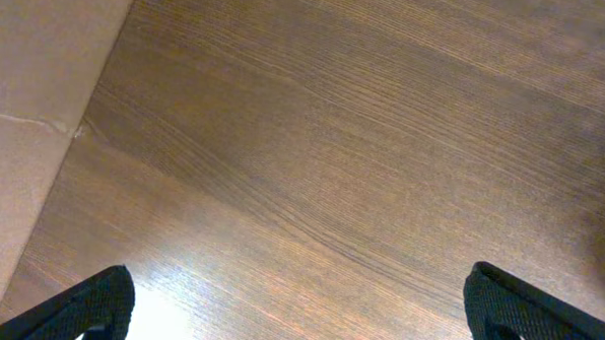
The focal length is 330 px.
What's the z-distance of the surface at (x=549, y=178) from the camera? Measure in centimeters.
Roughly 36.2cm from the viewpoint.

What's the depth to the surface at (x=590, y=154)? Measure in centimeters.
Roughly 35.6cm.

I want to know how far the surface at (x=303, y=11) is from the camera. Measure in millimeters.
The depth is 423mm.

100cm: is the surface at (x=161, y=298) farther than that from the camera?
No

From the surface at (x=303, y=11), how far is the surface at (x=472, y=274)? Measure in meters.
Around 0.407m.

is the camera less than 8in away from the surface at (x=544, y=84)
No

